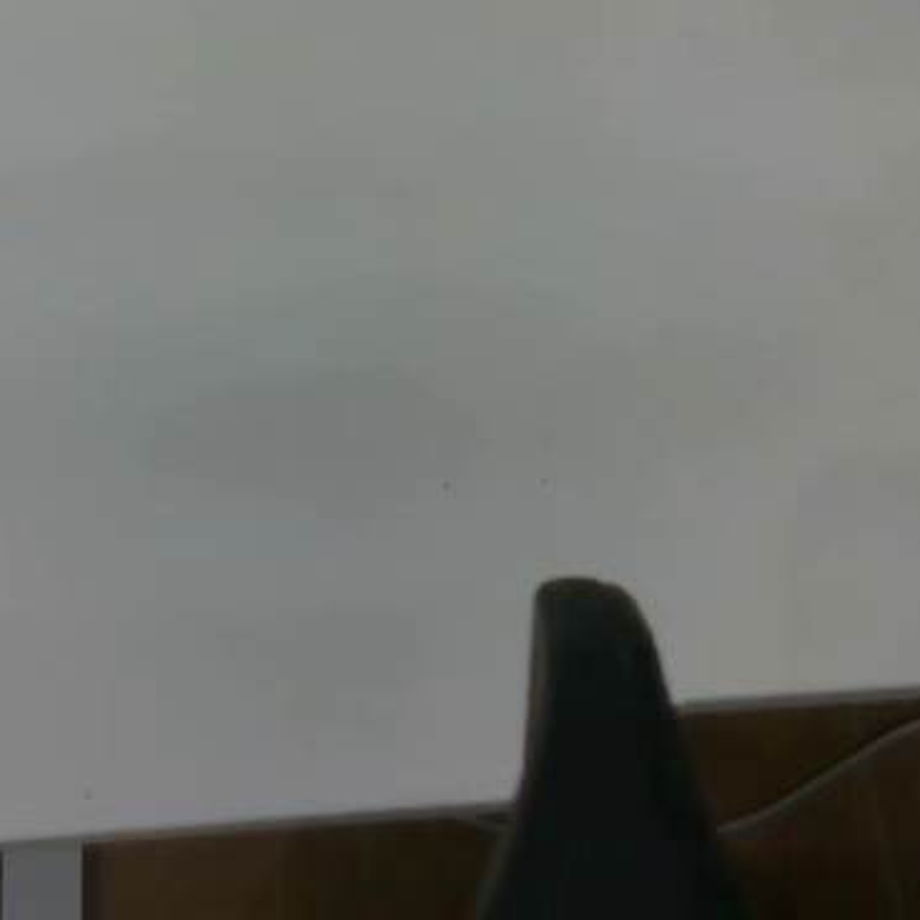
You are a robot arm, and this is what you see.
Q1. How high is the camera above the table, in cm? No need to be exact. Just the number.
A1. 47

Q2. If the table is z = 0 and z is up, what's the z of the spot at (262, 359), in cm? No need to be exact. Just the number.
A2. 0

